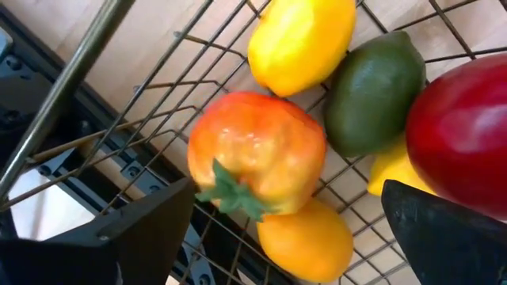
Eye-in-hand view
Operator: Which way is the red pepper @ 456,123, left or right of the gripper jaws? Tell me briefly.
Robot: In this image, the red pepper @ 456,123 sits on the gripper's right.
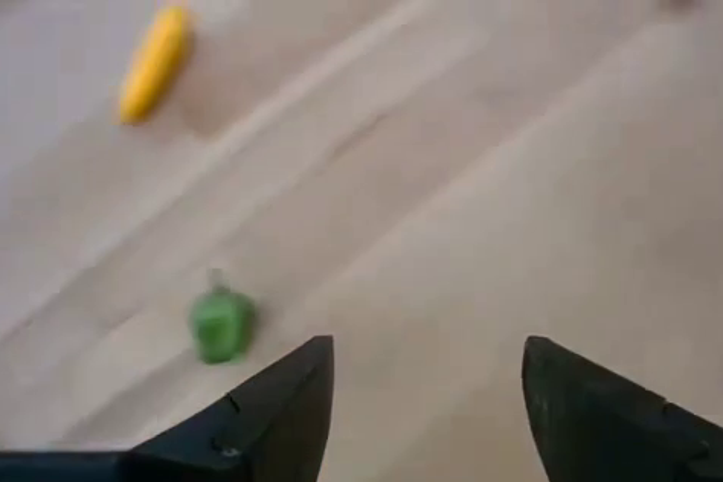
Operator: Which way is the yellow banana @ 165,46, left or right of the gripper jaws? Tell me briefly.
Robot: In this image, the yellow banana @ 165,46 sits on the gripper's left.
